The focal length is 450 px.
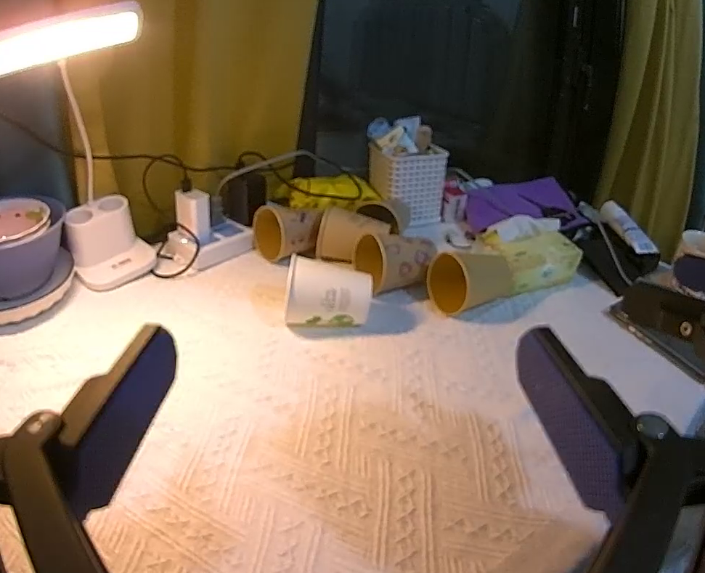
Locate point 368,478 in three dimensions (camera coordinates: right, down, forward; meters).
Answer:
(0.012, 0.142, 0.304)

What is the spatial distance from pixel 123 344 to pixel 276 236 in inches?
9.80

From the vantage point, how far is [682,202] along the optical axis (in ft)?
3.145

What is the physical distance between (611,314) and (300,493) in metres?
0.417

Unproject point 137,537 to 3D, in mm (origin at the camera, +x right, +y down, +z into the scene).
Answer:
(-134, 169, 231)

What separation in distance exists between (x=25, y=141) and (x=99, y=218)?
14.1cm

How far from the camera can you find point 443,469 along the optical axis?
313 mm

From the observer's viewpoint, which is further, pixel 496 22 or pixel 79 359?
pixel 496 22

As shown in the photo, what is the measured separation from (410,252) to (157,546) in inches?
15.33

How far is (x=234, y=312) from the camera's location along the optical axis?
0.467 m

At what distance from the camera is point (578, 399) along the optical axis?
89mm

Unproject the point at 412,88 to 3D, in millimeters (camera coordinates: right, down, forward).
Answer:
(136, -434, 907)

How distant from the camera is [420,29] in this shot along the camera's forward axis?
2.778 ft

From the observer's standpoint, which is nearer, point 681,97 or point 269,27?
point 269,27

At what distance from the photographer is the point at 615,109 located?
0.960 metres

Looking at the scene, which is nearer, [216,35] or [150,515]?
[150,515]

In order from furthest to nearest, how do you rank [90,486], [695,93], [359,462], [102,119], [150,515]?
1. [695,93]
2. [102,119]
3. [359,462]
4. [150,515]
5. [90,486]

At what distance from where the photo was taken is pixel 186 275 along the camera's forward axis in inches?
20.44

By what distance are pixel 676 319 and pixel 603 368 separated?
300 mm

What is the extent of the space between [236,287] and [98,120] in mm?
260

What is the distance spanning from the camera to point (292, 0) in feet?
1.555

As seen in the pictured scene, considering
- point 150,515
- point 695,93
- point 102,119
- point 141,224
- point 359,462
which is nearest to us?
point 150,515

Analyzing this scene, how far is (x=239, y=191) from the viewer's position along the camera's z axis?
57.1 centimetres
